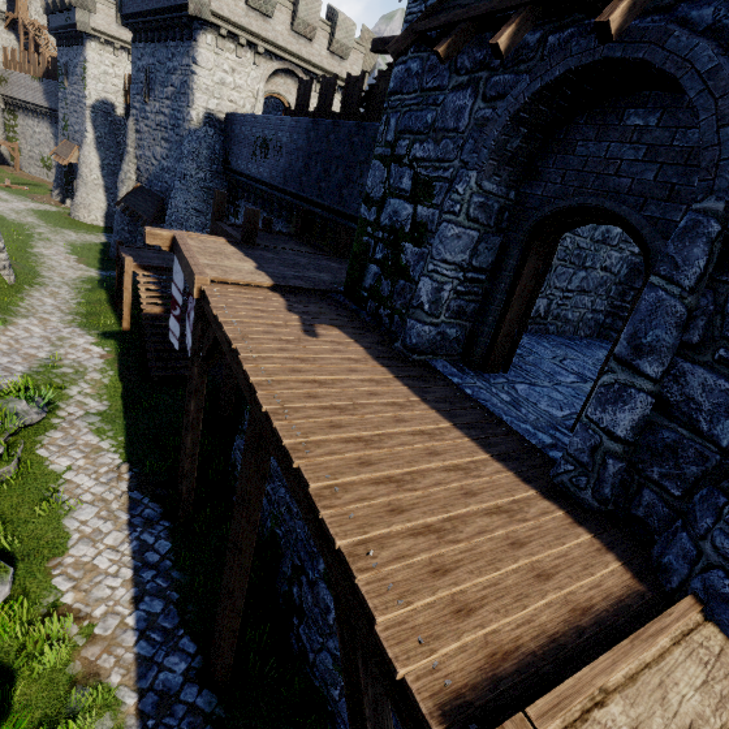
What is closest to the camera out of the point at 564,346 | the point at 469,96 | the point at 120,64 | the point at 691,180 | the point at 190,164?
the point at 691,180

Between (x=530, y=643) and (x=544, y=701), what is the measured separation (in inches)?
20.5

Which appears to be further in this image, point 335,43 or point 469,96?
point 335,43

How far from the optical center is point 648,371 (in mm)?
3709

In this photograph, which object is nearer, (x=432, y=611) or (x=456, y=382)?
(x=432, y=611)

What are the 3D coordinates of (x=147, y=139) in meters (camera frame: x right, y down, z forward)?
(-13.06, -13.65, 25.70)

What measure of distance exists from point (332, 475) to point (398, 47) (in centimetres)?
615

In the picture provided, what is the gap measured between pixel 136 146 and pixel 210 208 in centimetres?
928

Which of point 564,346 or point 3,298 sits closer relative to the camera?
point 564,346

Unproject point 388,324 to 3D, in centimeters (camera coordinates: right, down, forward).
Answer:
(47, -75, 773)

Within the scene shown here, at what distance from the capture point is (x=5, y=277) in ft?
65.2

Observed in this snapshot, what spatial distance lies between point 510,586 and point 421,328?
418 centimetres

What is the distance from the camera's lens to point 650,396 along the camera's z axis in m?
3.79

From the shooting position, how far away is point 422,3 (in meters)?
6.88

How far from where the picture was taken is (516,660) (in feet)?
8.34

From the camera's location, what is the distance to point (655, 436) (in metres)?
3.83

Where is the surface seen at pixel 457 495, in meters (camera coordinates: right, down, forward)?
(0.88, 1.22, 3.88)

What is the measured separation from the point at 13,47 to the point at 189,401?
210 ft

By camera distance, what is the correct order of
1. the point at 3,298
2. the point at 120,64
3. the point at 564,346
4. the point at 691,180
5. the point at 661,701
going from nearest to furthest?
the point at 661,701
the point at 691,180
the point at 564,346
the point at 3,298
the point at 120,64

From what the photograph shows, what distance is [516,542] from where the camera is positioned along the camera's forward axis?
11.4 feet

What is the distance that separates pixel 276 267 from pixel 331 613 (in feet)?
23.9

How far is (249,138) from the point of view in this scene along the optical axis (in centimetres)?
1937

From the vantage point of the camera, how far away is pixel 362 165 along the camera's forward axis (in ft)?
39.9
